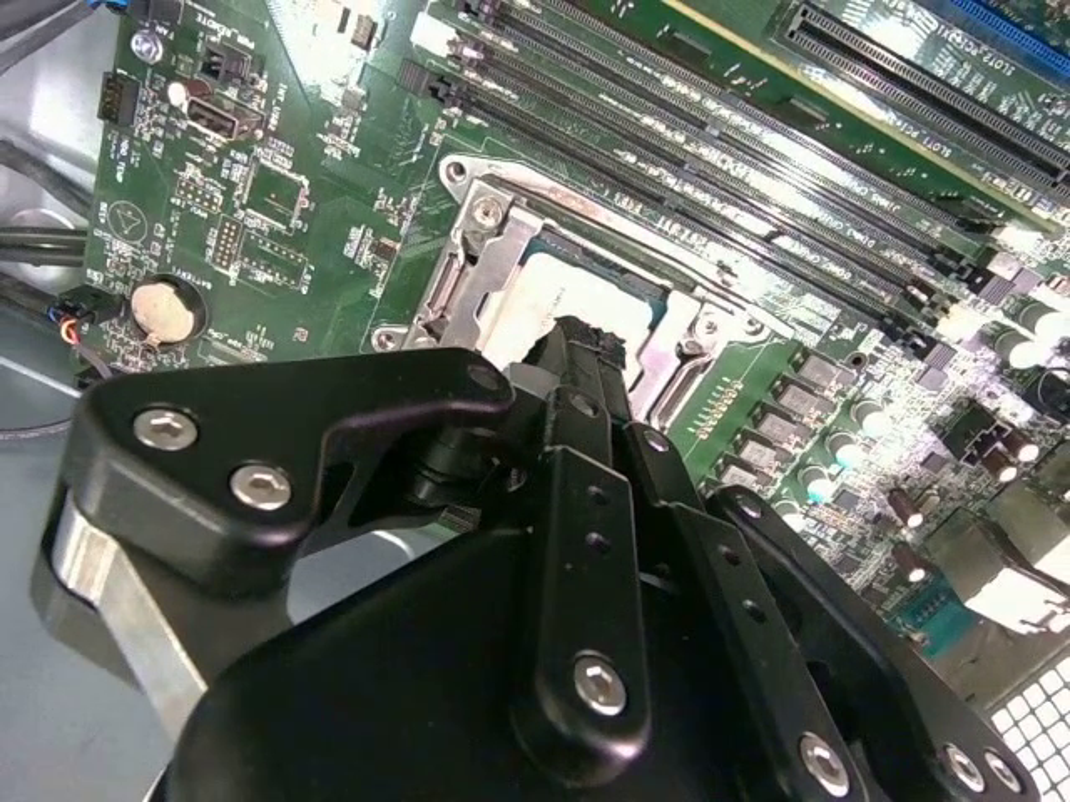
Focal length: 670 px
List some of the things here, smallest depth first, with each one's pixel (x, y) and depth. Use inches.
black expansion slot: [1032, 161]; 6.1 in
black memory slot: [667, 156]; 6.7 in
black memory slot: [534, 131]; 6.8 in
cylindrical capacitor: [1047, 324]; 6.8 in
green motherboard: [826, 243]; 6.9 in
cylindrical capacitor: [1019, 351]; 7.0 in
cylindrical capacitor: [1015, 441]; 7.4 in
cylindrical capacitor: [870, 416]; 7.5 in
cylindrical capacitor: [997, 463]; 7.5 in
cylindrical capacitor: [843, 446]; 7.7 in
cylindrical capacitor: [818, 487]; 7.9 in
cylindrical capacitor: [900, 502]; 8.0 in
black cable: [64, 189]; 8.2 in
cylindrical capacitor: [912, 565]; 8.2 in
cylindrical capacitor: [789, 512]; 8.3 in
black cable: [59, 238]; 8.4 in
black cable: [34, 256]; 8.4 in

